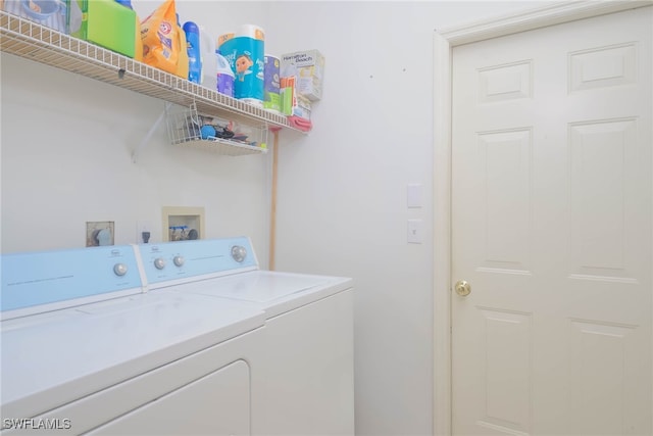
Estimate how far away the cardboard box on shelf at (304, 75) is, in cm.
202.3
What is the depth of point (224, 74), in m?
1.58
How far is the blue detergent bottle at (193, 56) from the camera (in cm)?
143.5
